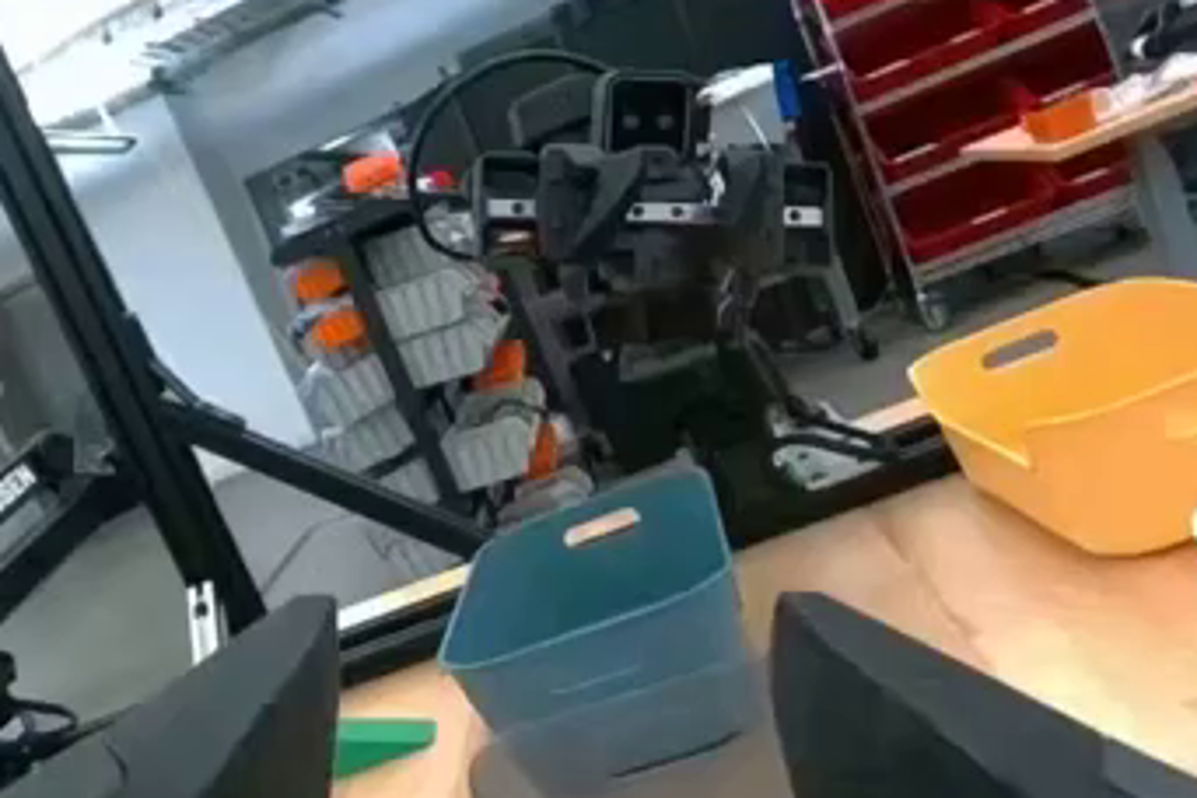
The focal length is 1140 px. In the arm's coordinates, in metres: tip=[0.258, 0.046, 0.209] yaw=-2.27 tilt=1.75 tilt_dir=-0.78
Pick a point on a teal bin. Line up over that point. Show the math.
Teal bin: at (596, 635)
Spot straight below the gripper: below the image
Error right in the image ≈ 0.000 m
Error up in the image ≈ 0.351 m
Image right, in the arm's axes = (cos(yaw), sin(yaw)) = (cos(-2.27), sin(-2.27)) = (-0.644, -0.765)
Image up, in the arm's axes = (-sin(yaw), cos(yaw)) = (0.765, -0.644)
Move = error right * image right + error up * image up = 0.000 * (-0.644, -0.765) + 0.351 * (0.765, -0.644) = (0.269, -0.226) m
New position = tip + move = (0.258, 0.046) + (0.269, -0.226) = (0.527, -0.180) m
Length of the move = sqrt(0.269^2 + (-0.226)^2) = 0.351 m
Lined up already (within 0.02 m)? 0.351 >= 0.02, so no
